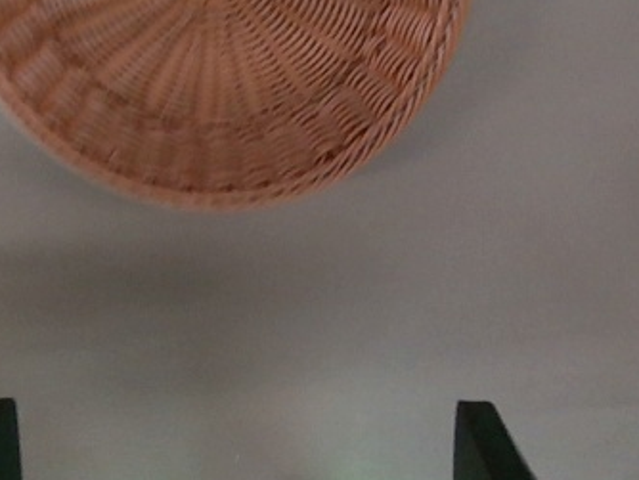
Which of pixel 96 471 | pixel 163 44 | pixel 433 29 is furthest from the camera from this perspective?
pixel 96 471

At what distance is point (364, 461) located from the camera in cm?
65.6

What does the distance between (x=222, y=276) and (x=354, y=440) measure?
0.195 meters

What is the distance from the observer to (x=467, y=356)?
0.604 metres

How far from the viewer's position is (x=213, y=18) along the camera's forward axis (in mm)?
444

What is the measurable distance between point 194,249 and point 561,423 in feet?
1.135

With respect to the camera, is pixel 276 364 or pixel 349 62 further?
pixel 276 364

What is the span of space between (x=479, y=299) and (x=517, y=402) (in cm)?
11.2

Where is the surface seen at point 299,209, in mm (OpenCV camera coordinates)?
(-15, -22, 529)

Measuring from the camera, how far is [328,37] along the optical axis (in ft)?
1.484

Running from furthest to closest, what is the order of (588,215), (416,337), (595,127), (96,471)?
(96,471) > (416,337) > (588,215) > (595,127)

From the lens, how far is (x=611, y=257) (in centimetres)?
56.4

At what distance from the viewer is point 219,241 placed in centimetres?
54.0

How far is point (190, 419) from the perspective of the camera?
623 millimetres

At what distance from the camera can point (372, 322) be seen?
0.582 meters

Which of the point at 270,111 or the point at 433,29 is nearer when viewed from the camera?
the point at 433,29

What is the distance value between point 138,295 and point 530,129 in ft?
1.012

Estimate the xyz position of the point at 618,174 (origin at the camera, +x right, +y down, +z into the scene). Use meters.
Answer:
(0.212, -0.047, 0.530)

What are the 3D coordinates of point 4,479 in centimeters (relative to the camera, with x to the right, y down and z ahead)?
(-6.1, 4.6, 14.5)

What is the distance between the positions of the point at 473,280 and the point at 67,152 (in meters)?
0.308

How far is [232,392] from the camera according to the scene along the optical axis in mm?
610

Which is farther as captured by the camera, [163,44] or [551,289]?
[551,289]

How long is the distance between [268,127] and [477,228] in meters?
0.175
